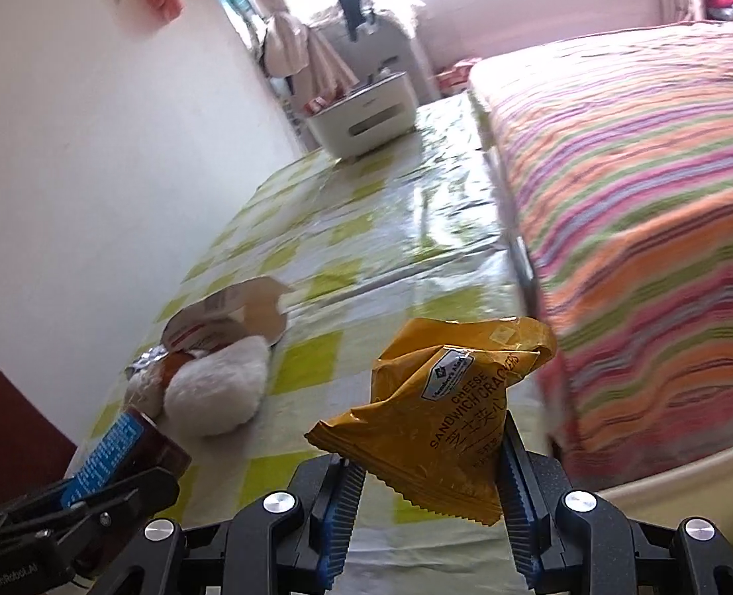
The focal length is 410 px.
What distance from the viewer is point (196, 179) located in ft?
3.519

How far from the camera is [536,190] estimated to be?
39.4 centimetres

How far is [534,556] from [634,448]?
0.312 metres

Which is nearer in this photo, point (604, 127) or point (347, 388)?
point (347, 388)

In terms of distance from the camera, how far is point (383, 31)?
5.666 feet

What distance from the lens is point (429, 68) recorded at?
6.805 feet

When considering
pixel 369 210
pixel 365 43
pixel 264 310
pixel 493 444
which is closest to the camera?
pixel 493 444

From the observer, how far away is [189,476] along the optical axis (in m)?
0.273

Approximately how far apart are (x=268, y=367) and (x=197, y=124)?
108.4 centimetres

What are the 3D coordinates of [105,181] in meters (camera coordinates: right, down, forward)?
(-0.614, -0.275, 0.777)

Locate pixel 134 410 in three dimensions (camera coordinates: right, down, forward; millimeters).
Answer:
(-114, 51, 168)

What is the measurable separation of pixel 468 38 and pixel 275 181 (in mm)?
1965

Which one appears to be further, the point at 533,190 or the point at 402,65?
the point at 402,65

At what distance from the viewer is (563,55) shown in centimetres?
85.1

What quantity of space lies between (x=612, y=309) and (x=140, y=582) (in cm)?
28.2

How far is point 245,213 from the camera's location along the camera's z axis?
2.793 feet

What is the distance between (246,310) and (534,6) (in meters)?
2.675

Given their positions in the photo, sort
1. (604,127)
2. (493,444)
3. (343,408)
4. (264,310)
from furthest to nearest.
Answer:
(604,127), (264,310), (343,408), (493,444)

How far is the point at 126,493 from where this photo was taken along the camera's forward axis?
13.7 cm

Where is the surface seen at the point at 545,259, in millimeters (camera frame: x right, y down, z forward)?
(150, -34, 321)

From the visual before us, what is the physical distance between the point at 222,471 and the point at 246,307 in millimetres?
133

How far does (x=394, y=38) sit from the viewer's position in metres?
1.762
